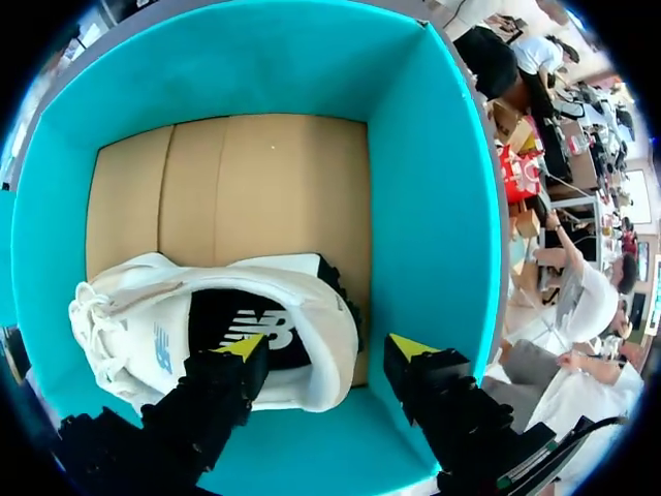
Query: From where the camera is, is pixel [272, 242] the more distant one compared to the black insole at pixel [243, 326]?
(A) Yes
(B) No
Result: A
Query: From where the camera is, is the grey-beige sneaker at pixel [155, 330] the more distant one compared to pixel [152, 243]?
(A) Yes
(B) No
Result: B
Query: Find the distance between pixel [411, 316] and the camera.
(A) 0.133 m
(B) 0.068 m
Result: A
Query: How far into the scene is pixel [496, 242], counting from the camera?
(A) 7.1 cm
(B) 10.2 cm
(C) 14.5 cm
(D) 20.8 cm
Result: A
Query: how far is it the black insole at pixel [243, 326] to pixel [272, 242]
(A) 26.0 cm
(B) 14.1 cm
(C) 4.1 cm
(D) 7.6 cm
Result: D
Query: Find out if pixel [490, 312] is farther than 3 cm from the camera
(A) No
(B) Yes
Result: B
